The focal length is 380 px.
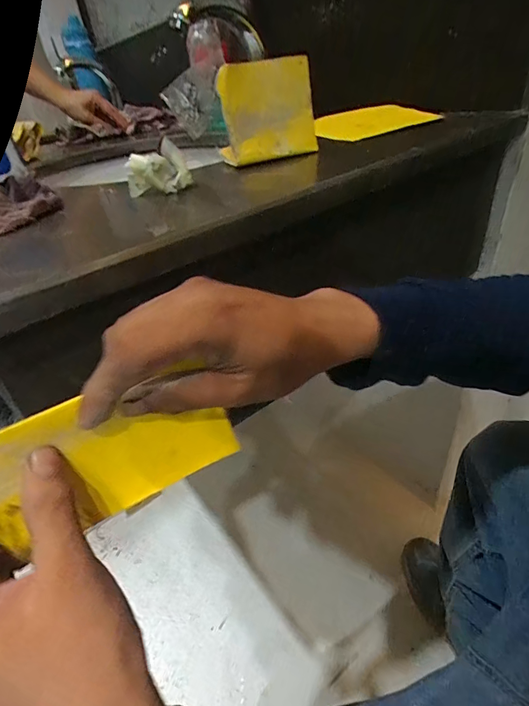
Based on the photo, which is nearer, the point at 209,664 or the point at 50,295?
the point at 50,295

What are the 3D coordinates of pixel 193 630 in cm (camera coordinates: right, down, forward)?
(-14.4, 56.0, 76.9)

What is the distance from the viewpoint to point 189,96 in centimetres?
62.6

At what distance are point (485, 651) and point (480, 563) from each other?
10.2cm

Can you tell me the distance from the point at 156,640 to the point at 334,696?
35.3 cm

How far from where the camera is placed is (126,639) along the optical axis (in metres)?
0.172

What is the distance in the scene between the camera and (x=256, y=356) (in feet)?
0.641

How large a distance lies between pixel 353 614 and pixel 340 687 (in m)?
0.118

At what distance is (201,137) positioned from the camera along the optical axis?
0.661m

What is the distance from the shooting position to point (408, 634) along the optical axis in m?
0.719

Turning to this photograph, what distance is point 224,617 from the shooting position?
30.60 inches

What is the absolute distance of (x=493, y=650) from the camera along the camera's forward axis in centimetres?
38.9

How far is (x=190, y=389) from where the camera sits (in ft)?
0.661

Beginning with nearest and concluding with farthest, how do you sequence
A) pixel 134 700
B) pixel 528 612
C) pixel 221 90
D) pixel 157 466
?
pixel 134 700, pixel 157 466, pixel 221 90, pixel 528 612

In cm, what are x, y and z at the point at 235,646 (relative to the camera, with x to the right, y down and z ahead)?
(-5.7, 56.7, 73.5)

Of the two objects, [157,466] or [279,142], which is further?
[279,142]

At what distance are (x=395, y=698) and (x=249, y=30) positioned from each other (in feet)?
2.857

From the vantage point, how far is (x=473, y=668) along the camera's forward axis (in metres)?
0.389

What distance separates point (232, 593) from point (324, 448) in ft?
1.459

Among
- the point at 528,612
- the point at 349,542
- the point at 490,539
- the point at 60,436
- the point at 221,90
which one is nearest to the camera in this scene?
the point at 60,436

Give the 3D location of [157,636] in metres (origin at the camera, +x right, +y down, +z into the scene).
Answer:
(-0.217, 0.572, 0.767)

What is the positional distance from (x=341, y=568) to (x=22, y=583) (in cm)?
79.3

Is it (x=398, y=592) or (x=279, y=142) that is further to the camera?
(x=398, y=592)
